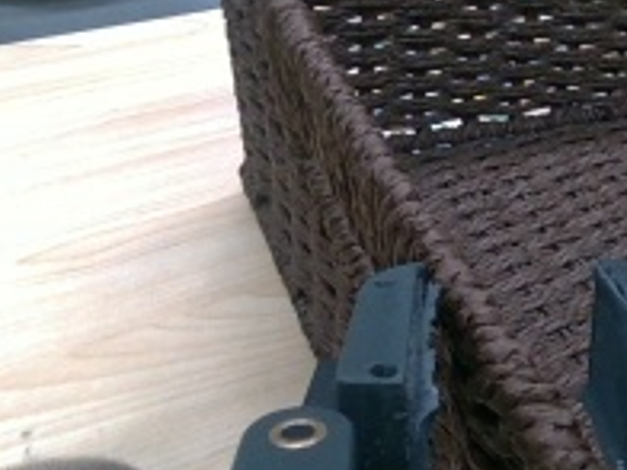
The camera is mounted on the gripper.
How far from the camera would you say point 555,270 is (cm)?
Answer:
Roughly 25.9 centimeters.
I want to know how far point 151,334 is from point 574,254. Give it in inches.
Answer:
Roughly 6.4 inches in a straight line.
